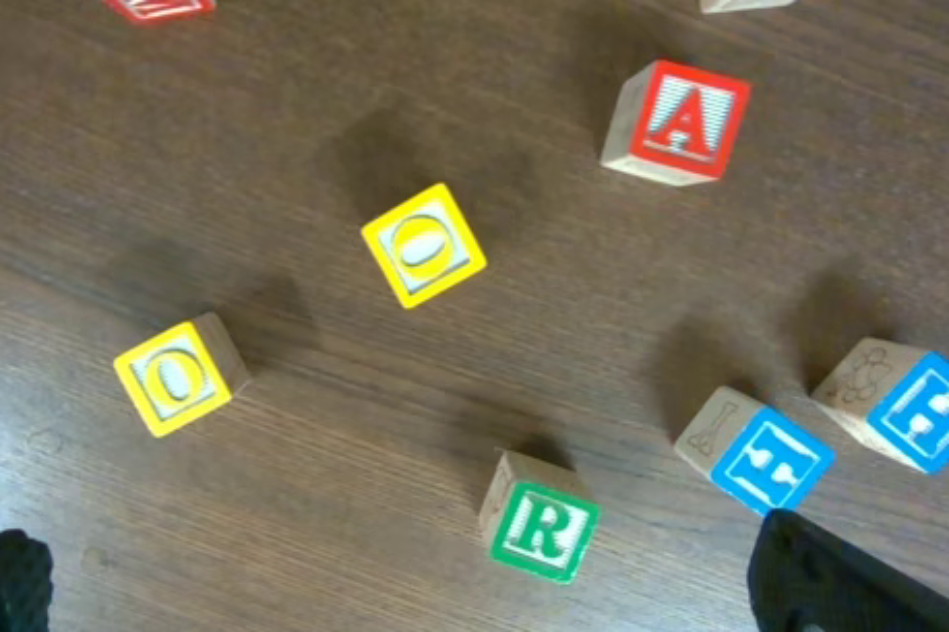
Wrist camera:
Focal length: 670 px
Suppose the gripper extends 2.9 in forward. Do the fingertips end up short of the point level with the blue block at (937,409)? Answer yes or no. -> yes
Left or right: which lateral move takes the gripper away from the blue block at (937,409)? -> left
